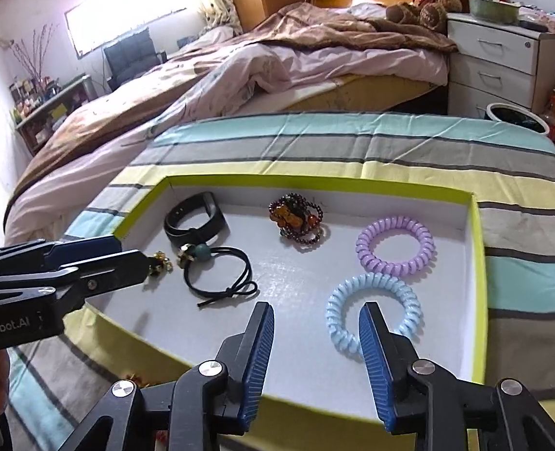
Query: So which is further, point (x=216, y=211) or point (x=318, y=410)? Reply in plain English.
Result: My answer is point (x=216, y=211).
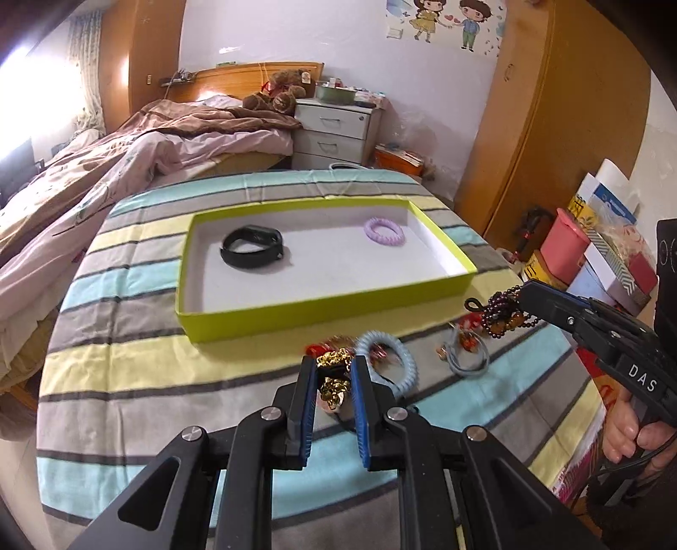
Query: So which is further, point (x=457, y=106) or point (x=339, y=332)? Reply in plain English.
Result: My answer is point (x=457, y=106).
